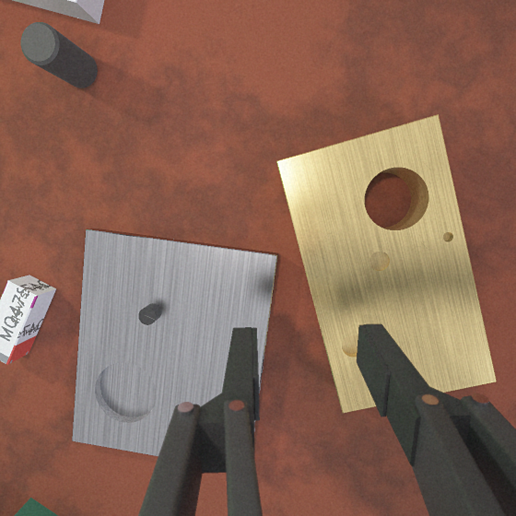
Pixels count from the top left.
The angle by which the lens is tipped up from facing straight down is 9 degrees.
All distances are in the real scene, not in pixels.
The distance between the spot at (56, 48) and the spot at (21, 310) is 15.2 centimeters.
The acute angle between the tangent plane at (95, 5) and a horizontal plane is 90 degrees.
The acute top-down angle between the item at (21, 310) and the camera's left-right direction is 63 degrees.
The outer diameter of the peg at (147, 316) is 1.1 centimeters.
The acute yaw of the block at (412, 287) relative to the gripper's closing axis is 76 degrees.
